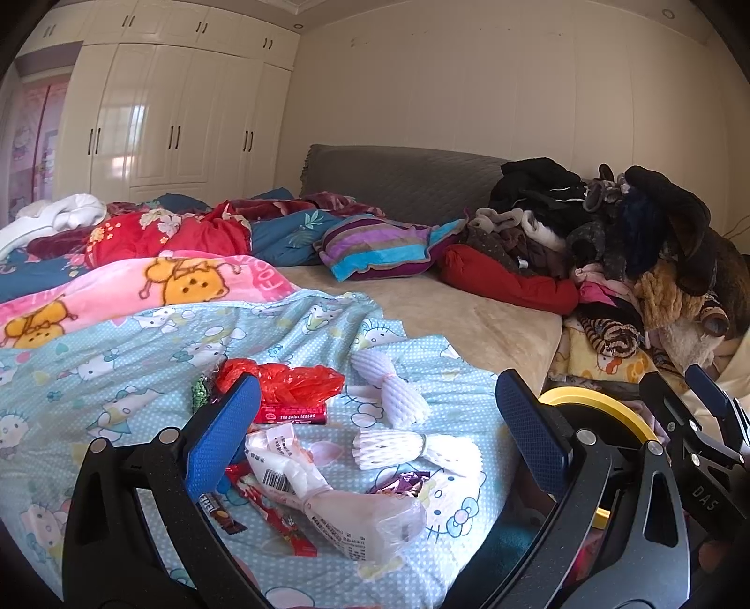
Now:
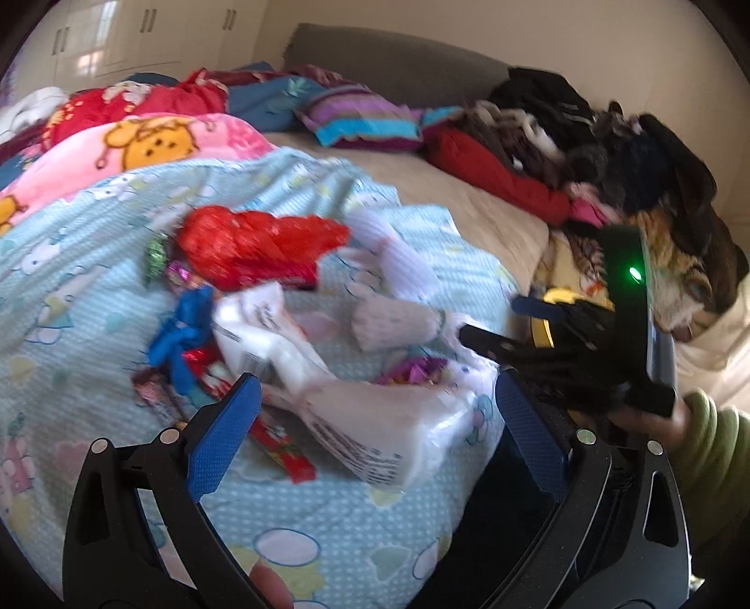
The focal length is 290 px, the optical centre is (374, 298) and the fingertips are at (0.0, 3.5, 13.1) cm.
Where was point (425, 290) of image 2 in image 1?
[417, 417]
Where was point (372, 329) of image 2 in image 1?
[365, 454]
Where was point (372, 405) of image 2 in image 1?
[348, 505]
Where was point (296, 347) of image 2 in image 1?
[303, 467]
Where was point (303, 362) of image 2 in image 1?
[307, 477]
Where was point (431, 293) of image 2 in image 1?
[424, 418]
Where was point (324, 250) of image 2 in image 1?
[329, 394]
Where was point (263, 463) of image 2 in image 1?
[278, 543]
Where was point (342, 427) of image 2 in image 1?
[330, 519]
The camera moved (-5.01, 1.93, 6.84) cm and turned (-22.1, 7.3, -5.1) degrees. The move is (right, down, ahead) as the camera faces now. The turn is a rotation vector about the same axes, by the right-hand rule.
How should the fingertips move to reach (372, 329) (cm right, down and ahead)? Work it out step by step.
In image 1: (365, 454)
Lens distortion: significant, but it mostly cancels in the depth
Corrected for the turn = (365, 454) rotated by (22.1, -7.3, 5.1) degrees = (323, 328)
Shift in x = 323 - 372 = -49 px
Pixels from centre = 323 - 374 = -51 px
Depth = (focal length * move right - pixels from centre * move ahead) / shift = (290 * (-5.01) - (-51) * 6.84) / (-49) = (-1452.9 - (-348.84)) / (-49) = -1104.06 / (-49) = 22.5 cm
Right of the camera = (x - centre x) * depth / focal length = (372 - 374) * 22.5 / 290 = -0.2 cm
Down from the camera = (y - centre y) * depth / focal length = (329 - 298) * 22.5 / 290 = 2.4 cm
From the fingertips = (right, down, depth) - fingertips = (-0.2, 2.4, 22.5) - (0.0, 3.5, 13.1) = (-0.2, -1.1, 9.4) cm
Would the fingertips close on that exact spot? no
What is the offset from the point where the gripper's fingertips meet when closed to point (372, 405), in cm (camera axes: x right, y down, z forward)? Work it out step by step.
In image 1: (348, 505)
Lens distortion: too large to triangulate
Estimated depth: about 13.0 cm
Right of the camera: about -0.1 cm
Down from the camera: about 5.1 cm
From the fingertips = (right, down, depth) - fingertips = (-0.1, 5.1, 13.0) - (0.0, 3.5, 13.1) = (-0.1, 1.6, -0.1) cm
Would the fingertips close on that exact spot? maybe
